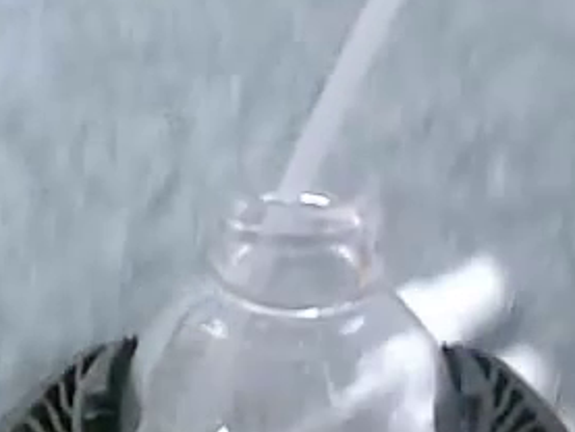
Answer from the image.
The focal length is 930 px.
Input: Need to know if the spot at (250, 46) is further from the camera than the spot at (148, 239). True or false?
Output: true
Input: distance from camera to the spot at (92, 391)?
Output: 4.6 in
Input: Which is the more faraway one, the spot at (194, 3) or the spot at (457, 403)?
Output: the spot at (194, 3)
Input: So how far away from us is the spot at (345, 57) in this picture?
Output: 12.1 in
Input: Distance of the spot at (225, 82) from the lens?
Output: 11.6 in
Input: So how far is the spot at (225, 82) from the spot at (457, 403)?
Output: 7.5 in
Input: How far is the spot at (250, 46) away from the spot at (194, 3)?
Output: 1.0 in
